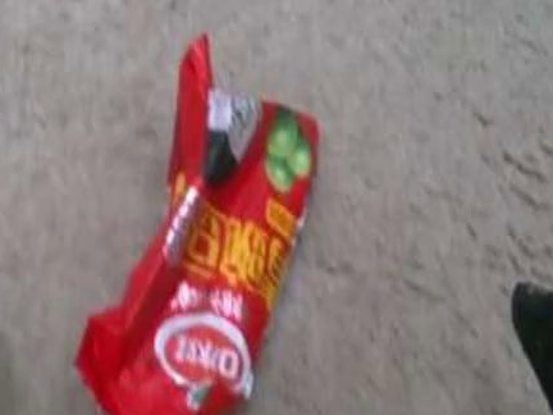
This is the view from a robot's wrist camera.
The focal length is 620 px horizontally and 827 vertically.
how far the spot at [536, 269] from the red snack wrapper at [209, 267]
94 millimetres
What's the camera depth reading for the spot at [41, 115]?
153 millimetres
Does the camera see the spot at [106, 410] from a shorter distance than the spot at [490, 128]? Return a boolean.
true
